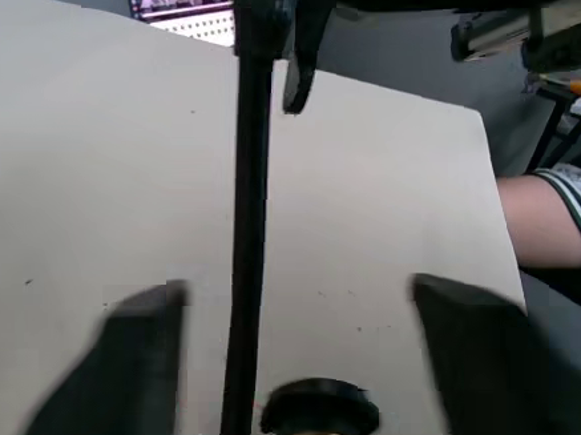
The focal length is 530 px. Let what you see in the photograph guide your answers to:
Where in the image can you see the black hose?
(249, 229)

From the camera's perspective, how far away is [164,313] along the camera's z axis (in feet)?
0.248

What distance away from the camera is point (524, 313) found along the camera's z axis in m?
0.081

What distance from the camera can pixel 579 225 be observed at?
84.6cm

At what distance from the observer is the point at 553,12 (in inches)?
4.39

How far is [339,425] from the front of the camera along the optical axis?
0.557 feet

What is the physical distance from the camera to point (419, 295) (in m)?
0.102

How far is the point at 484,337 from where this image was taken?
7.5cm
